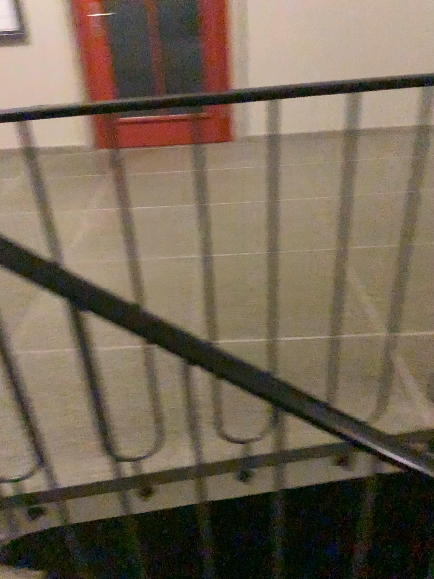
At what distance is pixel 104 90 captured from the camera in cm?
389

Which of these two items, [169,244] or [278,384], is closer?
[278,384]

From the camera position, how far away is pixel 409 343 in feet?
5.39

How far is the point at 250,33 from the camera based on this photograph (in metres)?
3.70

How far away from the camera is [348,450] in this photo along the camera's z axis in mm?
1218

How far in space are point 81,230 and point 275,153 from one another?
63.3 inches

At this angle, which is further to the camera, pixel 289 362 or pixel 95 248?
pixel 95 248

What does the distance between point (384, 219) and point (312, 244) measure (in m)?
0.50

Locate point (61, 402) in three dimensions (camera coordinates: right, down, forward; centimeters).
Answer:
(-48, 37, 149)

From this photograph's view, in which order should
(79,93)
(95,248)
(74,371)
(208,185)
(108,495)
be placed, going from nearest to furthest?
(108,495) < (74,371) < (95,248) < (208,185) < (79,93)

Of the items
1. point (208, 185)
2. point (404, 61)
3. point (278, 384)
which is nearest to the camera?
point (278, 384)

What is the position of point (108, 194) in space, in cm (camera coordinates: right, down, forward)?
(-70, -58, 314)

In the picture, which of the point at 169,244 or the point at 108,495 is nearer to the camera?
the point at 108,495

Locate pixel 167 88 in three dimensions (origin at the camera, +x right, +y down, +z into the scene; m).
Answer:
(-0.39, -1.56, 3.83)

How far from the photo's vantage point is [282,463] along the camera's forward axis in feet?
4.11

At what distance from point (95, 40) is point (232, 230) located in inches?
88.3

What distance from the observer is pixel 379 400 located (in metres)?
1.46

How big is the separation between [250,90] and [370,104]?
3639mm

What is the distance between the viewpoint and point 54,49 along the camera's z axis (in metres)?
3.73

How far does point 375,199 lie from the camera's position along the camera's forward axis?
112 inches

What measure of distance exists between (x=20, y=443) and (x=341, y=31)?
3.67 meters

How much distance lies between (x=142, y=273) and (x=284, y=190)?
1.28 metres

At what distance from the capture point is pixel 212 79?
3822mm
